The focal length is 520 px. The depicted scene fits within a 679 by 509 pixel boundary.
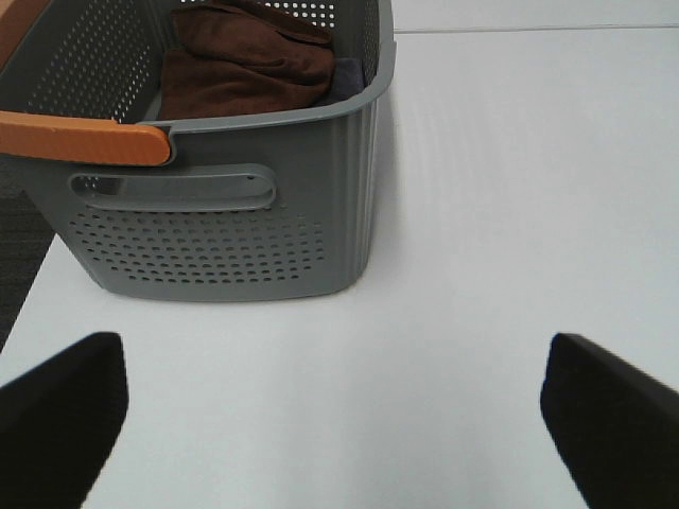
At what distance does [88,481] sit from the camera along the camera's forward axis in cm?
10.5

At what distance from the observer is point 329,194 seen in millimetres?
295

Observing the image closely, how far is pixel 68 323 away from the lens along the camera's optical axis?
0.392 m

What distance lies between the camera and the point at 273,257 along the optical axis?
1.126 ft

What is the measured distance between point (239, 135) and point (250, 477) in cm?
20.7

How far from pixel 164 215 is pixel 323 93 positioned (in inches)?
9.47

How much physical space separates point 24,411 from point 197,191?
22.3cm

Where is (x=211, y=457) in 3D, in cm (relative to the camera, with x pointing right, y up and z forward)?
(-7.8, -14.1, 32.9)

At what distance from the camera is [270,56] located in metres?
0.487

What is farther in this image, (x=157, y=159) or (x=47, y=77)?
(x=47, y=77)

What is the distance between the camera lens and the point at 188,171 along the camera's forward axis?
10.79 inches

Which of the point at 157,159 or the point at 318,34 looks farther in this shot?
the point at 318,34

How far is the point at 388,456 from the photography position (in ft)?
1.064

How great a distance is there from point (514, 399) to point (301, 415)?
138mm

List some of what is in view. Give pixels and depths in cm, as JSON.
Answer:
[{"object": "brown folded towel", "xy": [243, 64], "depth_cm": 48.8}, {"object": "orange handle", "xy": [86, 138], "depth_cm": 25.1}]

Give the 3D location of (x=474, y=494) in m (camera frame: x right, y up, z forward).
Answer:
(0.080, -0.154, 0.309)

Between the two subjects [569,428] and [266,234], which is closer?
[569,428]

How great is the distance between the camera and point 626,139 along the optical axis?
0.489 m
